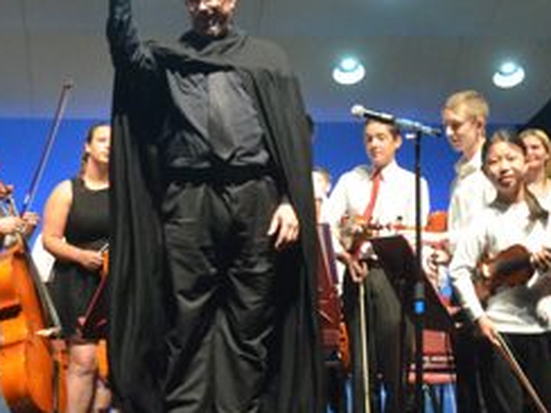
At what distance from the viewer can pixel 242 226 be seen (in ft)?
13.0

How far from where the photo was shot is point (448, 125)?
5525mm

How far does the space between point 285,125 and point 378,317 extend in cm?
184

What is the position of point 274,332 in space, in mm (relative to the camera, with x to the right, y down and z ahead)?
(-7, 425, 4142)

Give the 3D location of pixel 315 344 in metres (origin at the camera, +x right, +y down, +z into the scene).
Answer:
(0.13, 0.46, 4.12)

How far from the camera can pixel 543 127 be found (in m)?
9.59

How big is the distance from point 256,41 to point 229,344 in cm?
102

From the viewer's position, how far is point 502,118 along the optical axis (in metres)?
9.55

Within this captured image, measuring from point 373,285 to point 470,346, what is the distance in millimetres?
1204

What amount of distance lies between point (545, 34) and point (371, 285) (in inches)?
155

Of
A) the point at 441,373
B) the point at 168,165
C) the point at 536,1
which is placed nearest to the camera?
the point at 168,165

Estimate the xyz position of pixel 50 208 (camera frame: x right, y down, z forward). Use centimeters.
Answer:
(-104, 1, 556)

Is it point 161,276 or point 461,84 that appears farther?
point 461,84

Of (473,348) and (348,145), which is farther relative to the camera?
(348,145)

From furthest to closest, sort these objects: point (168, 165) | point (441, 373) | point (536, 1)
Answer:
point (536, 1) > point (441, 373) > point (168, 165)

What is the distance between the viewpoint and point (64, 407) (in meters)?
5.71

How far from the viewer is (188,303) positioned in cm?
396

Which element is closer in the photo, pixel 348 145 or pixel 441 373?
pixel 441 373

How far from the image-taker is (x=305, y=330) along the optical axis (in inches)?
163

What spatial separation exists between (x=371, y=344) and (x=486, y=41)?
389cm

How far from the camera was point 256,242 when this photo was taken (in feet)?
13.1

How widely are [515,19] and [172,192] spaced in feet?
17.6

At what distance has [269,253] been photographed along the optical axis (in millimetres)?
3997
